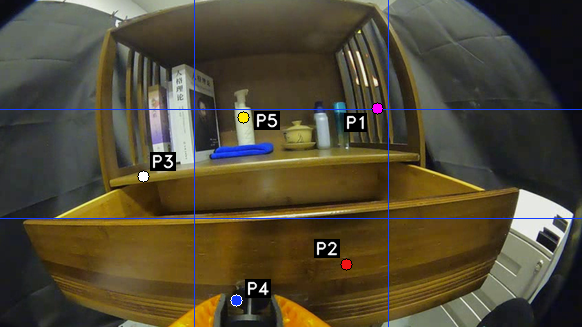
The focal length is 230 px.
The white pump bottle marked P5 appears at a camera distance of 0.531 metres.
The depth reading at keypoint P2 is 0.133 metres.
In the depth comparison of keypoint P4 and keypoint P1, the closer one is keypoint P4.
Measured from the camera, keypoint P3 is 0.293 metres away.
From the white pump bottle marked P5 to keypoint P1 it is 0.310 metres.
